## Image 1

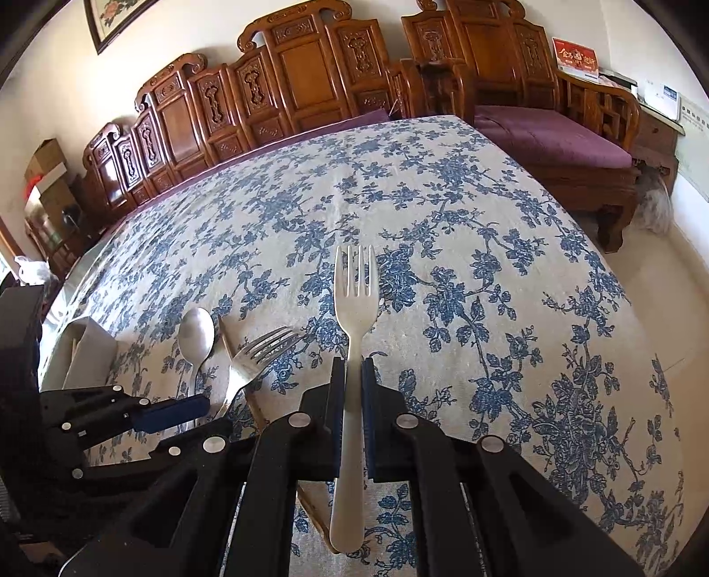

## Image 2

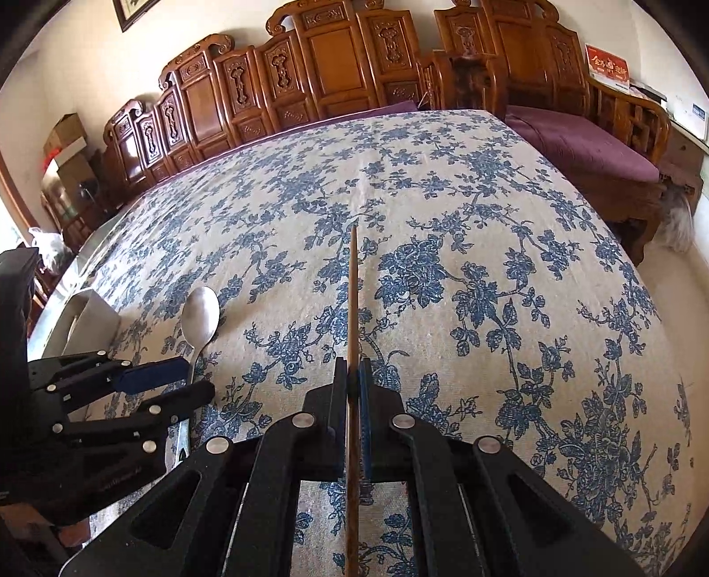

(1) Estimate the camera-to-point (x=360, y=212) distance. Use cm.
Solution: Estimated at 25.0 centimetres.
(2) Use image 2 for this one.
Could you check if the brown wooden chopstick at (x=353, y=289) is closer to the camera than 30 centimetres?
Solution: yes
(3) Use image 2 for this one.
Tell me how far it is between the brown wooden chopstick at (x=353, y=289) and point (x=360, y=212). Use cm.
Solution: Best guess: 11.3 centimetres.
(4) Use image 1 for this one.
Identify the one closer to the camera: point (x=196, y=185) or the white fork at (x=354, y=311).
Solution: The white fork at (x=354, y=311), I think.
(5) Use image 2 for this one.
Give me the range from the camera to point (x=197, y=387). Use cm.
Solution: It's 14.1 centimetres away.
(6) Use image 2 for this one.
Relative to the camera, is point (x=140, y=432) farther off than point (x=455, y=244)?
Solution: no
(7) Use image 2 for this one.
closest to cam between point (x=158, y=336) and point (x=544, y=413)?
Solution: Point (x=544, y=413), I think.
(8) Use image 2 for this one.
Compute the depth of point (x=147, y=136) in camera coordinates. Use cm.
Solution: It's about 111.0 centimetres away.
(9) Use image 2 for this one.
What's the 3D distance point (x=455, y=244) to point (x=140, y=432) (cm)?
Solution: About 23.2 centimetres, straight-line.
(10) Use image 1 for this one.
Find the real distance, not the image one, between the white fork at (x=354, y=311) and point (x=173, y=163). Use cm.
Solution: approx 154.4 centimetres
